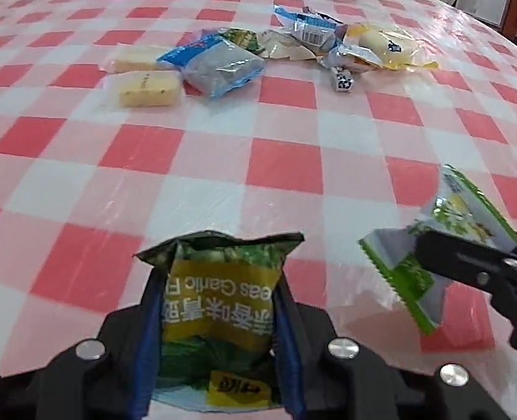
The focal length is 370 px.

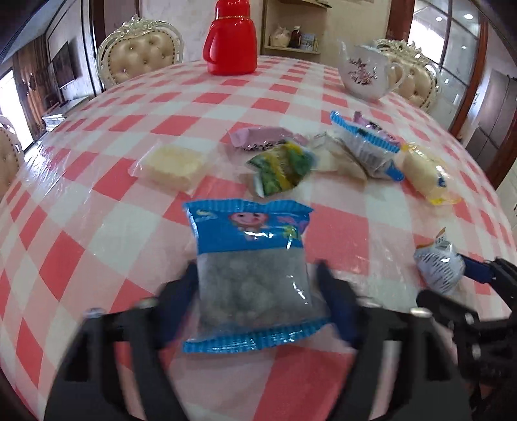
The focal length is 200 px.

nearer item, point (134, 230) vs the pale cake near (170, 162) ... point (134, 230)
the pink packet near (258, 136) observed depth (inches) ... 7.6
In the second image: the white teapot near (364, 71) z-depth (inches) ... 12.8
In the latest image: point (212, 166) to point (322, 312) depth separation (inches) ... 3.9
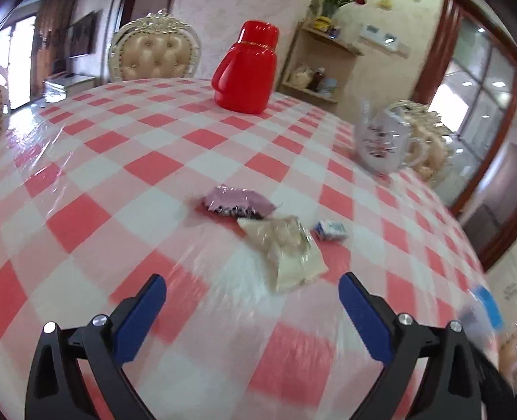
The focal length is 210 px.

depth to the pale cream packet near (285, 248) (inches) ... 7.0
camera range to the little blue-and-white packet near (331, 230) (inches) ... 8.5
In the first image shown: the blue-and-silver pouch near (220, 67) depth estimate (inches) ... 12.8
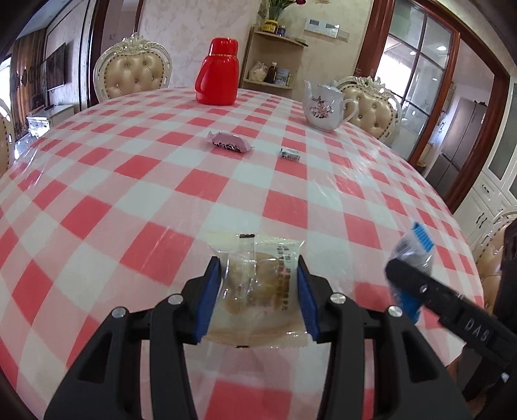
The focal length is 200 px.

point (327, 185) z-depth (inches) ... 12.4
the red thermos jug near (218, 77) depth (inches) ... 19.4
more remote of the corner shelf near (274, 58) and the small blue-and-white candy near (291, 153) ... corner shelf
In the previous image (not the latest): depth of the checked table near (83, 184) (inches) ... 6.8
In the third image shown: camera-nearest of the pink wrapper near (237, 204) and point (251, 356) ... point (251, 356)
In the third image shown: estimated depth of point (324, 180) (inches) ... 12.6
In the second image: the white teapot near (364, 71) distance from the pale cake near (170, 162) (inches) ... 18.1
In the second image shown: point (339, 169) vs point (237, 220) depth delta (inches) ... 3.1
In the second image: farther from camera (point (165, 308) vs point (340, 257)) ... point (340, 257)
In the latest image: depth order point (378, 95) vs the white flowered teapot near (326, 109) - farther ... point (378, 95)
